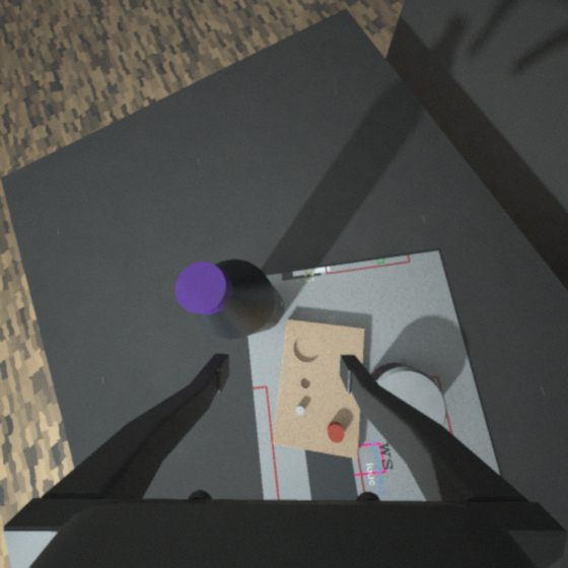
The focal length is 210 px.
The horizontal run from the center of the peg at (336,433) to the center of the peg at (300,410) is 5.0 cm.
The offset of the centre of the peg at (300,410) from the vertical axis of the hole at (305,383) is 3.2 cm.
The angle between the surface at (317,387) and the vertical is 90°.
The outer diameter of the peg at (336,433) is 2.0 cm.
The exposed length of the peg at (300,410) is 0.6 cm.
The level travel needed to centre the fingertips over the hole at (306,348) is 2.2 cm.
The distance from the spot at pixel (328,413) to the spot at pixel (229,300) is 22.8 cm.
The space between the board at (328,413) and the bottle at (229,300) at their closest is 0.9 cm.
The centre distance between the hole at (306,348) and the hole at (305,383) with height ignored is 4.4 cm.
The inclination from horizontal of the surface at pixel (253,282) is 61°.
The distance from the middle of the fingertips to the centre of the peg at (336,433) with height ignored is 12.3 cm.
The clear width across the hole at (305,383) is 1.3 cm.
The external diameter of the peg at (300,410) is 1.0 cm.
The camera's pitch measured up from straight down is 11°.
